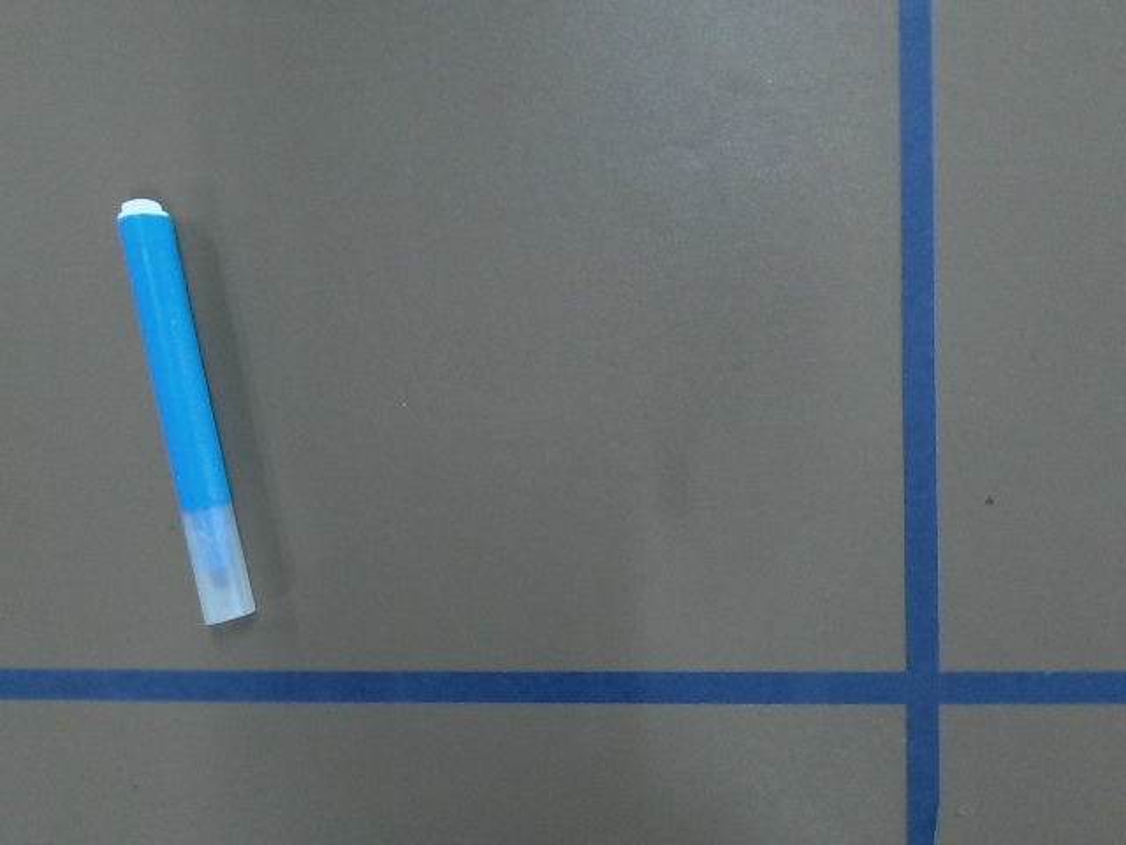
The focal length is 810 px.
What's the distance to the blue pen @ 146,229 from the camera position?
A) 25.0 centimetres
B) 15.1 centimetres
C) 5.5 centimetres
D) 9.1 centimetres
A
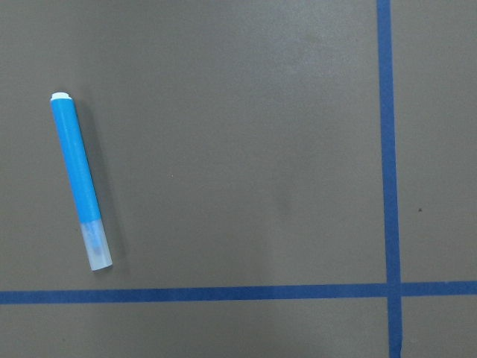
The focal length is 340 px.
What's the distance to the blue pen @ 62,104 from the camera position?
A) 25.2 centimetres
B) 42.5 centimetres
A
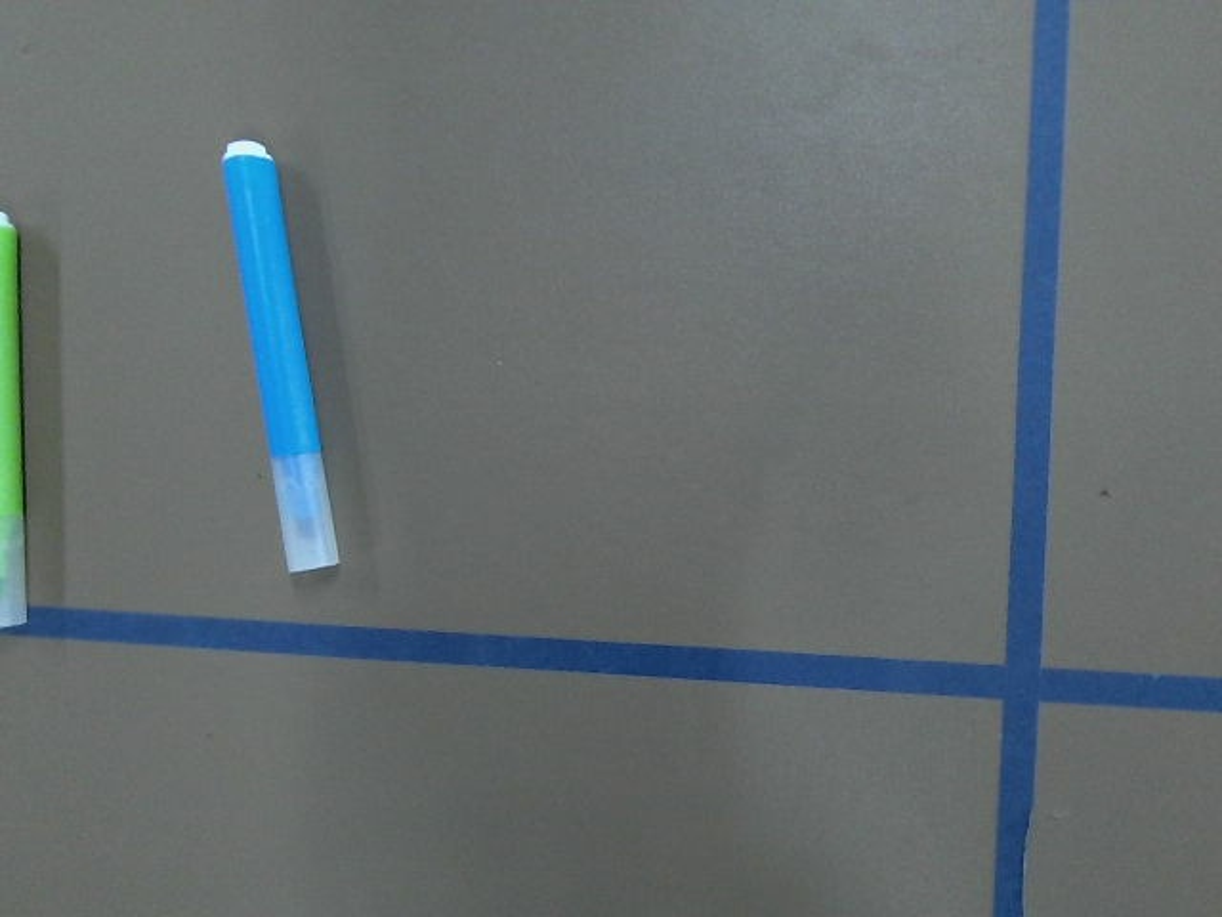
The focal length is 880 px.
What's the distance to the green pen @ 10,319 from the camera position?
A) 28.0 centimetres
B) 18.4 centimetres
A
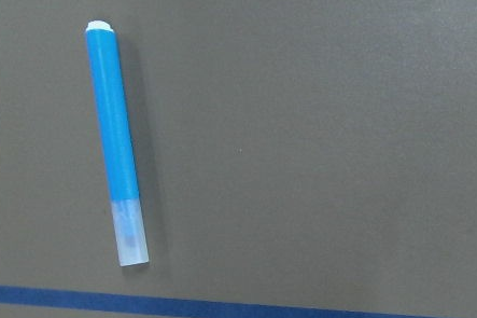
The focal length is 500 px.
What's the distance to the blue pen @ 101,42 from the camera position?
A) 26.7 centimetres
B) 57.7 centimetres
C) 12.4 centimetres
A
